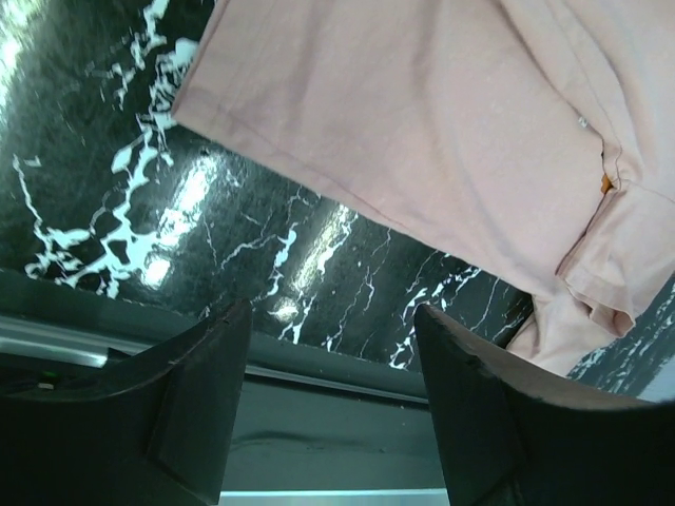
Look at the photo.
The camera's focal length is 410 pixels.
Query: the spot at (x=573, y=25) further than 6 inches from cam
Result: yes
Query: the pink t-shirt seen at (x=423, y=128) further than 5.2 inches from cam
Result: yes
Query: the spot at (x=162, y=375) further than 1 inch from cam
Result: yes
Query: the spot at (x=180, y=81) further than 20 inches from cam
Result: no
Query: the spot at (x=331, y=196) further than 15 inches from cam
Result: no
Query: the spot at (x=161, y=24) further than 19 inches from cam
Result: no
